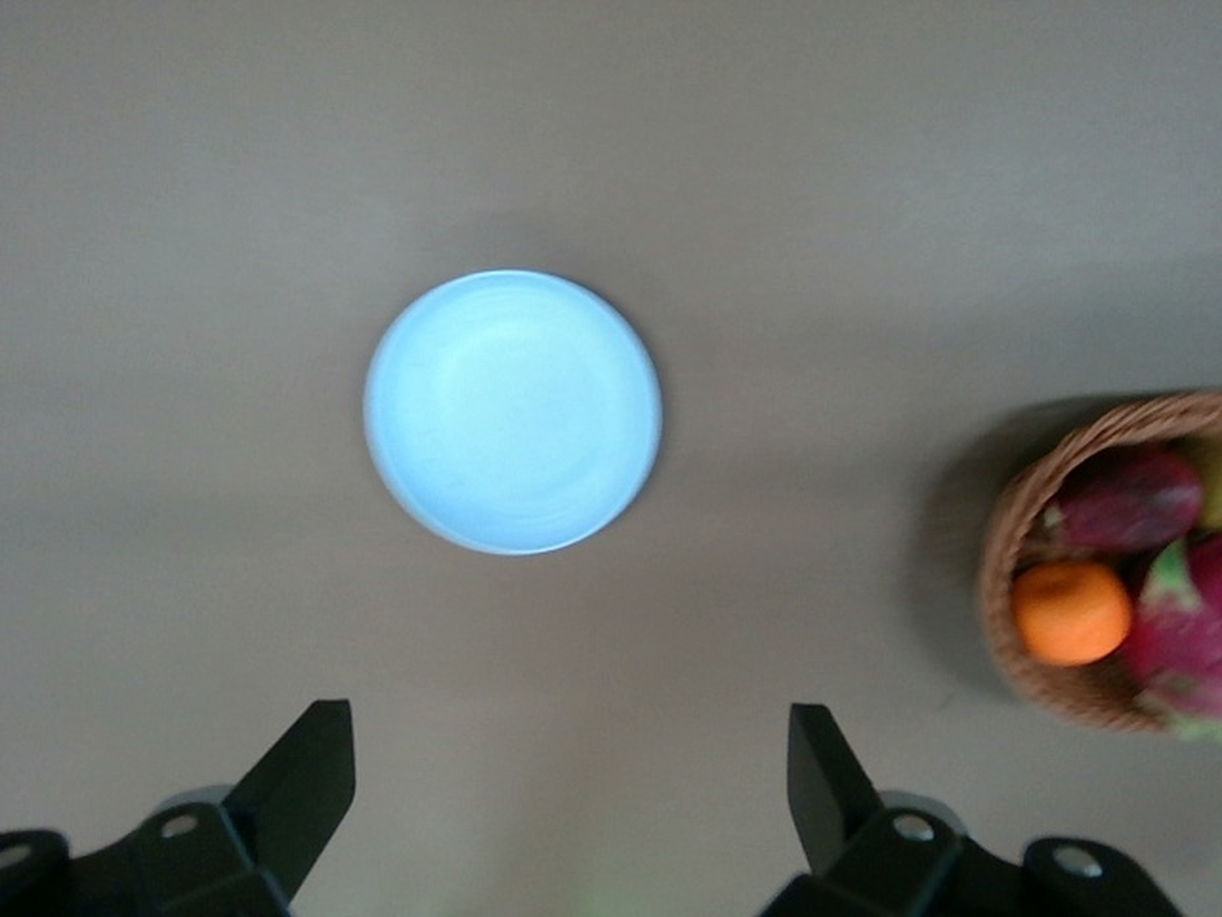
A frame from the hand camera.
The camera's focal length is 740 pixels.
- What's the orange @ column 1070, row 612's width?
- 77 mm.
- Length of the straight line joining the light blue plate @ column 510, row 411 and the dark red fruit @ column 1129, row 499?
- 416 mm.
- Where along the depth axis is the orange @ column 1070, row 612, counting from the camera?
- 499 mm.
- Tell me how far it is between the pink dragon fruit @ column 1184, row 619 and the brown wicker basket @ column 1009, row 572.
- 109 mm.
